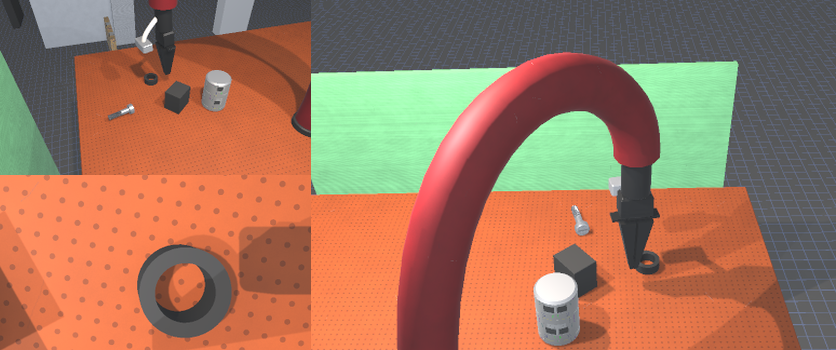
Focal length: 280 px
Please estimate how far the surface at <299, 191> lies from the surface at <15, 178>. 6.5 in
I'd like to know the distance between the surface at <58, 243> and the surface at <243, 248>. 4.3 in
Q: distance between the surface at <275, 192> and the surface at <4, 275>? 6.6 in
Find out if the surface at <15, 178> is farther than 3.9 in from the camera Yes
The surface at <299, 191>: less than 10 in from camera? Yes
Less than 4 in between the lens and the surface at <243, 248>? No
The surface at <58, 243> is less than 3.9 in from camera, true? No
Tell me the distance between the camera and the surface at <275, 192>. 6.7 in
